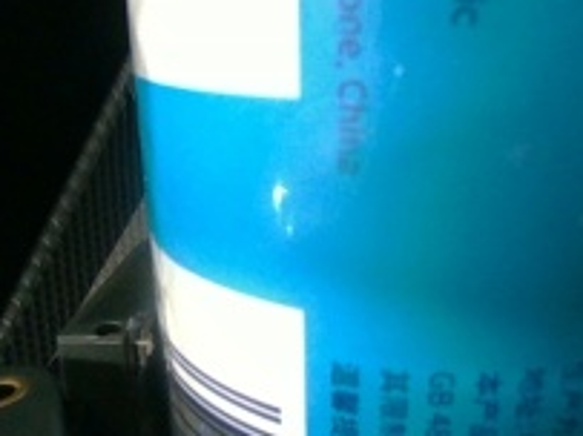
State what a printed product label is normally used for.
It gives people information about the product it is on.
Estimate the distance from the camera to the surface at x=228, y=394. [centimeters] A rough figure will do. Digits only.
7
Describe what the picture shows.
A blurry close-up of a rounded, shiny blue and white surface with printed text, including Chinese characters, next to dark mechanical-looking parts on the left.
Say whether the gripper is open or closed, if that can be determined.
It can't be determined from this view.
